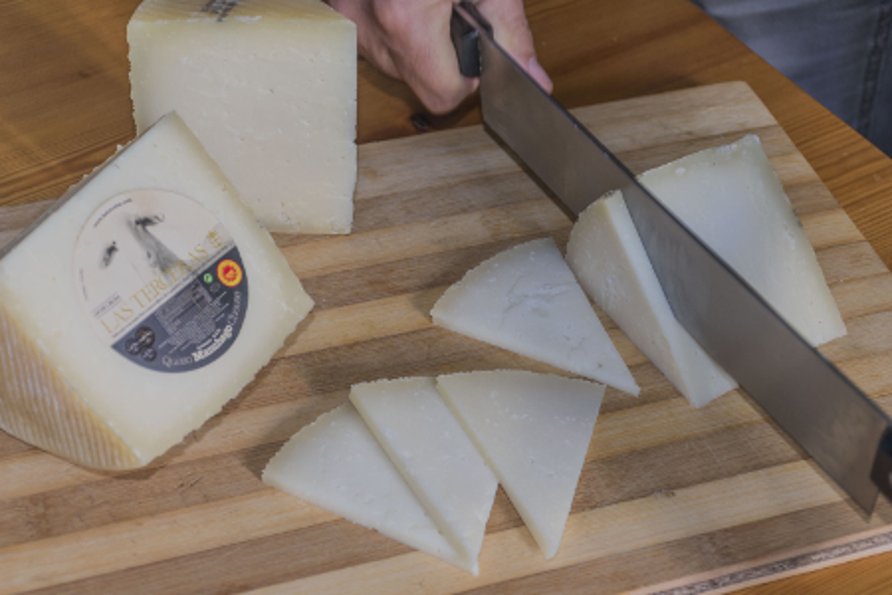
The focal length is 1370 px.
The distance from the camera to the round label on cheese at column 161, row 280 is 60.4 centimetres.
From where the picture was taken, the cheese block at column 724, row 225 is about 64.3 centimetres away.
Pixel column 334, row 159 is at a depth of 68.2 centimetres.
The camera depth at pixel column 80, row 340 is 57.8 centimetres.
The distance of pixel column 334, row 159 from pixel column 625, row 350 is about 17.2 centimetres.
Relative to the camera, pixel column 205, row 296 sits at a depth of 61.5 centimetres.
The picture puts pixel column 625, row 350 at a depth of 65.0 centimetres.
